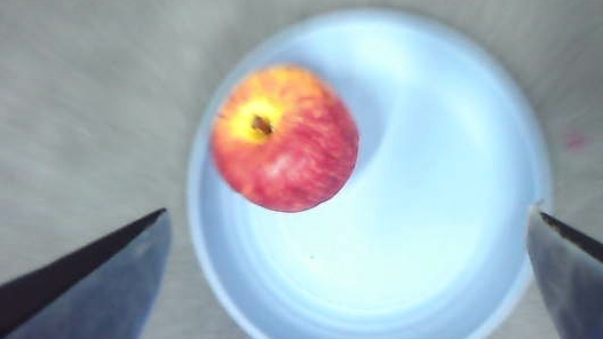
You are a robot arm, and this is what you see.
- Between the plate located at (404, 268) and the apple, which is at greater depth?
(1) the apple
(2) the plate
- (2)
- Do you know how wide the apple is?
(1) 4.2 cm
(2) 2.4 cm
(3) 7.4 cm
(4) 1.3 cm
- (3)
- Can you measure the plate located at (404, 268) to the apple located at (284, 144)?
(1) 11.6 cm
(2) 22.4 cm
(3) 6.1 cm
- (1)
